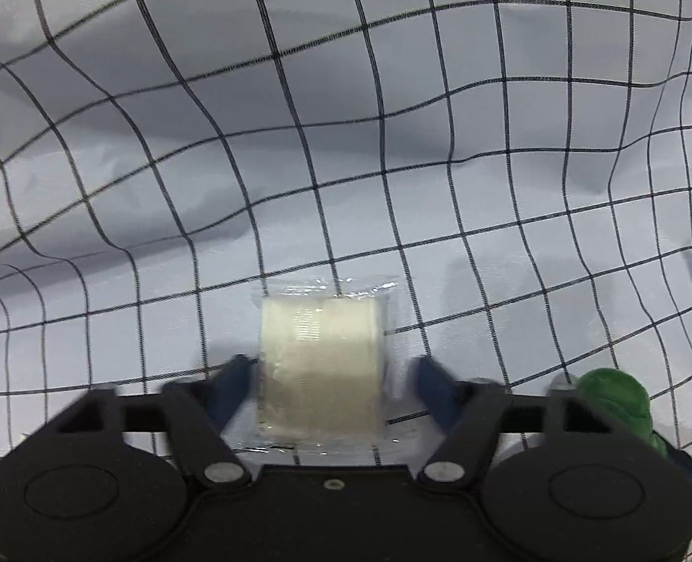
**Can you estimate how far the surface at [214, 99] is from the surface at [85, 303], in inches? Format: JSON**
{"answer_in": 5.2}

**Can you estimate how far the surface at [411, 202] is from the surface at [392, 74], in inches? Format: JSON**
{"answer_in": 2.8}

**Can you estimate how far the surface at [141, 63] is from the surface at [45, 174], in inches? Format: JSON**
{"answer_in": 2.7}

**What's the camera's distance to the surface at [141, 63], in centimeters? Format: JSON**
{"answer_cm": 11.6}

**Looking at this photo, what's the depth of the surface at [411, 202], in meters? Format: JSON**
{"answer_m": 0.197}

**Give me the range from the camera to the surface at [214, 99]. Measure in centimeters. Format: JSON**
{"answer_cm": 14.4}

